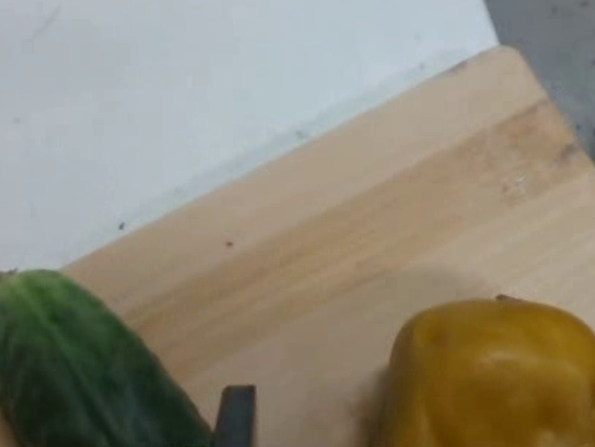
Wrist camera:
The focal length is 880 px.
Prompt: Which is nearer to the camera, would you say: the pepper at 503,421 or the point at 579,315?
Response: pepper at 503,421

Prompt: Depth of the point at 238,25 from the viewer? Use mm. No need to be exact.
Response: 286

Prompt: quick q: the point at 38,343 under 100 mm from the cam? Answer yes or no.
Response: No.

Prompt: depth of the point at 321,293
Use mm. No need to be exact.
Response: 249

